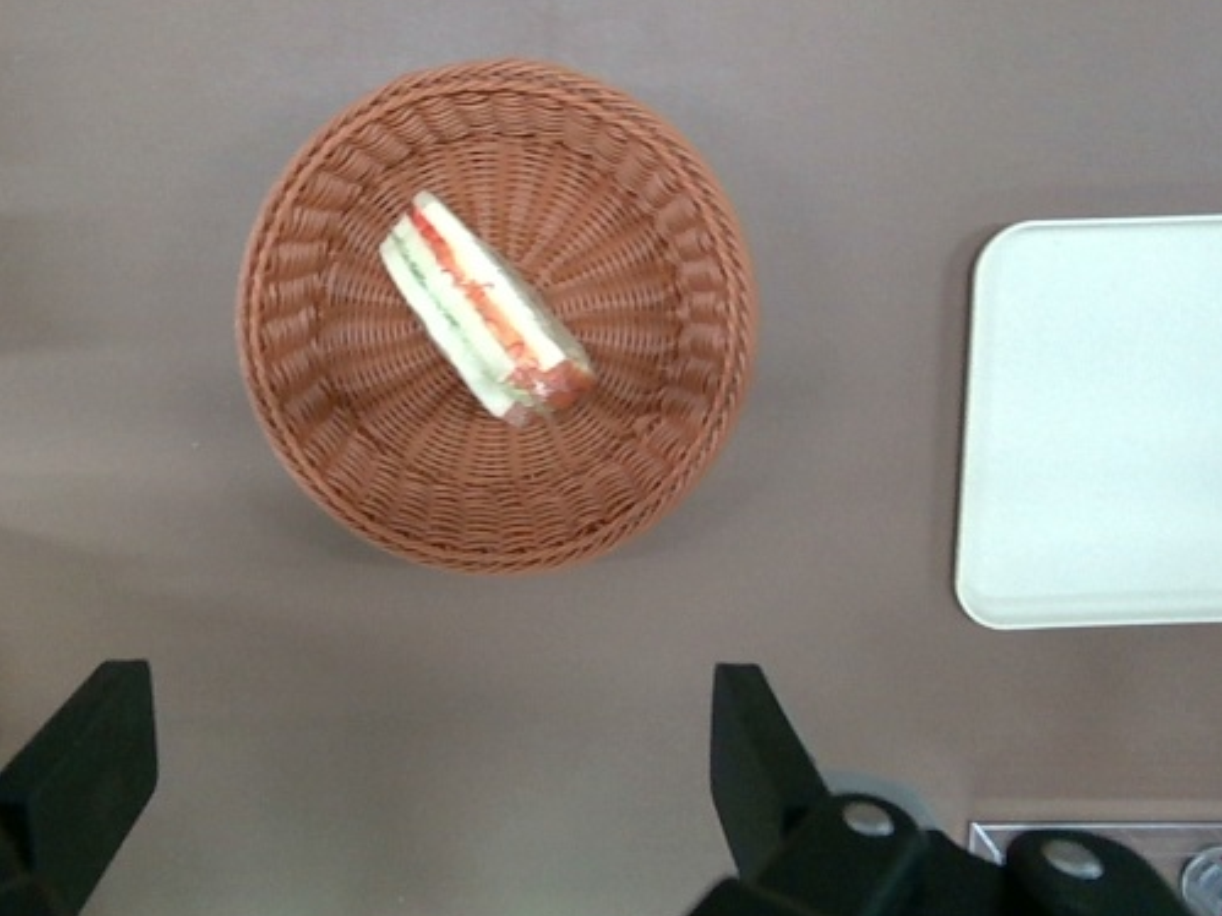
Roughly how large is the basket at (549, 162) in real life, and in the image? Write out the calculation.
Actual span ≈ 29.1 cm
Edge pixels: (238, 317), (753, 317)
Span in the image = 753 - 238 = 515 px
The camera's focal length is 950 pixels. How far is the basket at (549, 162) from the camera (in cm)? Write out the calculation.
Depth = focal length * actual span / span in the image = 950 * 29.1 / 515 = 53.7 cm
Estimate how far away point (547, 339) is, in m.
0.472
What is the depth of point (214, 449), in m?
0.609
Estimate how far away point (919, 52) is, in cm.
56.4
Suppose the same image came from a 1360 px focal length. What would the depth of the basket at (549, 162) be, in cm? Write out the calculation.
Depth = focal length * actual span / span in the image = 1360 * 29.1 / 515 = 76.8 cm
